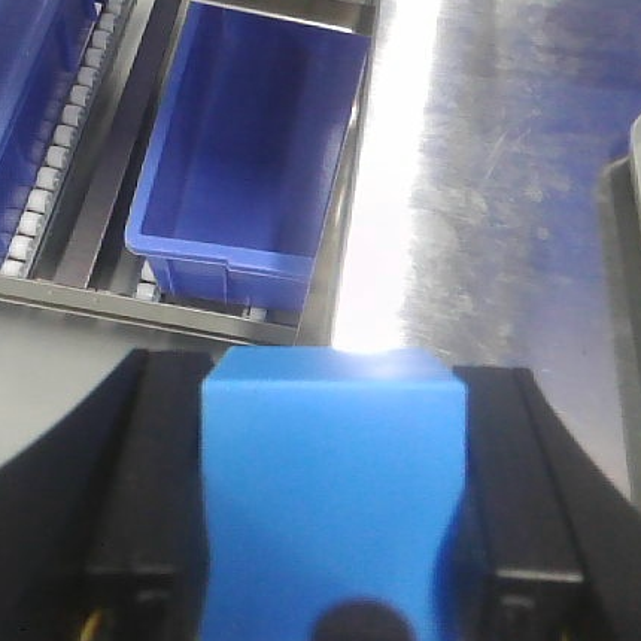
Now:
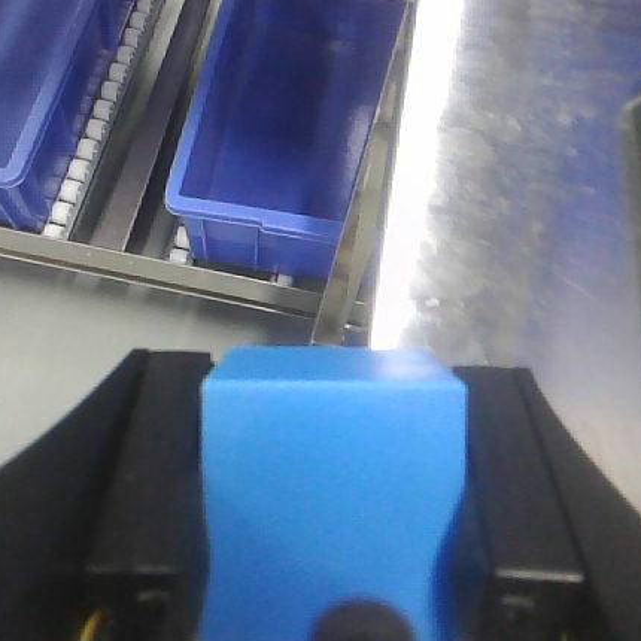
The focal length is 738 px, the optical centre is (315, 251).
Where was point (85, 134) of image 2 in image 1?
[45, 163]
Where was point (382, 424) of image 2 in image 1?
moved
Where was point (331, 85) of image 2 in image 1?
[303, 104]
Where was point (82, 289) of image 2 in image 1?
[47, 325]
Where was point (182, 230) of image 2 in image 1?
[147, 265]
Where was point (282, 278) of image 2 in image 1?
[255, 311]
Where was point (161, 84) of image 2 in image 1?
[125, 108]
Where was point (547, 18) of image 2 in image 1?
[516, 72]
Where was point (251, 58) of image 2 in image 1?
[219, 77]
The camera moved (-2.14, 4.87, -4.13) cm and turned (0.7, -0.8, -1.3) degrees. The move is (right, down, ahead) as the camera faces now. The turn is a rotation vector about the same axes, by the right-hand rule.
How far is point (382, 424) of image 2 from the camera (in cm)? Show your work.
Match in image 1: it moved, so can't triangulate
Depth ≈ 9.0 cm
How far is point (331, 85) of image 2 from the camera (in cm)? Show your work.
Match in image 1: (303, 104)
Lens distortion: small
With the camera's turn undone = (303, 104) rotated by (-0.7, 0.8, 1.3) degrees = (317, 113)
Parallax in y = 113 - 85 = 28 px
Pixels from centre = 113 - 251 = -138 px
Depth = (focal length · move down - pixels from centre · move ahead) / parallax = (738 · 4.87 - (-138) · (-4.13)) / 28 = (3594.06 - 569.94) / 28 = 3024.12 / 28 = 108.0 cm
